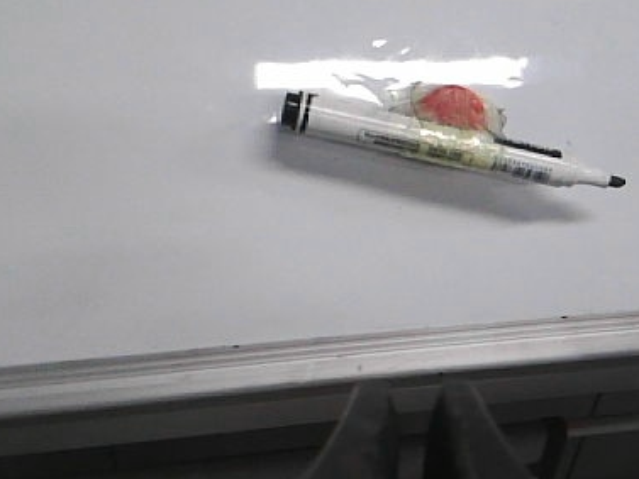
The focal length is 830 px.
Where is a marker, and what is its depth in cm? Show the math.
Position in the image: (316, 115)
Edge pixels: (283, 108), (624, 184)
Apparent size = √((624 − 283)² + (184 − 108)²) = 349 px
Actual size ≈ 13.6 cm
Distance = focal length × actual size / apparent size = 830 × 13.6 / 349 = 32.3 cm
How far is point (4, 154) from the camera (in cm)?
29.5
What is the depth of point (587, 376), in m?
0.375
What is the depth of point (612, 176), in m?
0.329
